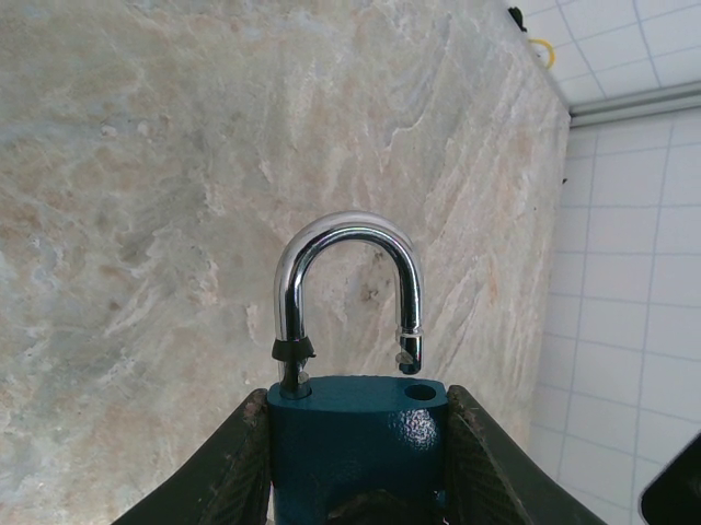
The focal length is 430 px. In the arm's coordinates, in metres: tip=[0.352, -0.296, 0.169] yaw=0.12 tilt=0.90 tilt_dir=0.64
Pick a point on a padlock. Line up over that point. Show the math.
Padlock: pixel (362, 448)
Spot straight below the gripper: (106, 318)
Offset right in the picture ≈ -0.012 m, after correcting for the viewing angle (in raw pixels, the point is right of the landing spot)
Offset up in the picture ≈ 0.000 m
Picture right, in the arm's axes = (cos(yaw), sin(yaw)) = (cos(0.12), sin(0.12)) = (0.993, 0.120)
Picture up, in the arm's axes = (-sin(yaw), cos(yaw)) = (-0.120, 0.993)
Move = offset right · picture right + offset up · picture up = -0.012 · (0.993, 0.120) + 0.000 · (-0.120, 0.993) = (-0.012, -0.001) m
New position = tip + move = (0.352, -0.296) + (-0.012, -0.001) = (0.340, -0.297) m
Distance to move = √((-0.012)² + (-0.001)²) = 0.012 m
Lined up already (within 0.02 m)? 0.012 < 0.02, so yes
